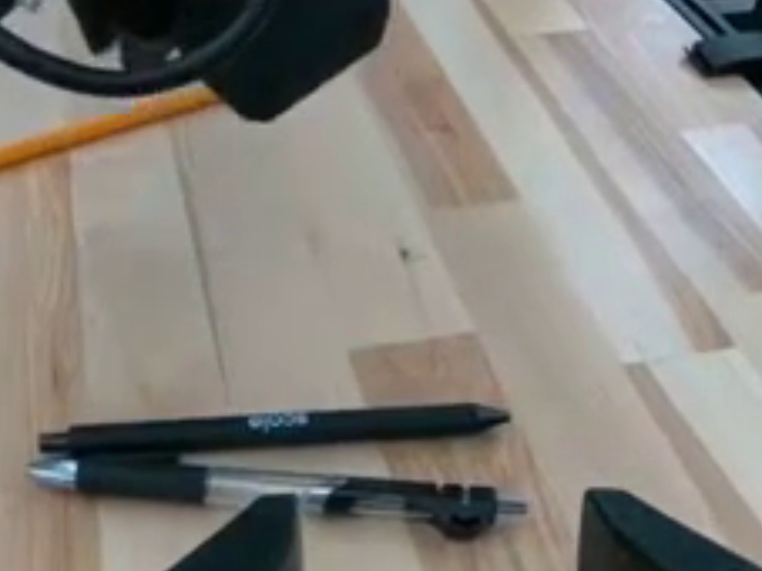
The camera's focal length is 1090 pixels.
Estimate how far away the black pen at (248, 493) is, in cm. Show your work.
Real span ≈ 14.5 cm
Opposite edges: (31, 475), (522, 516)
Apparent span = √((522 - 31)² + (516 - 475)²) = 493 px
Depth = focal length · real span / apparent span = 1090 · 14.5 / 493 = 32.1 cm
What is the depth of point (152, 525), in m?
0.317
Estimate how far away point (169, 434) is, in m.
0.333
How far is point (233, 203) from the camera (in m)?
0.437
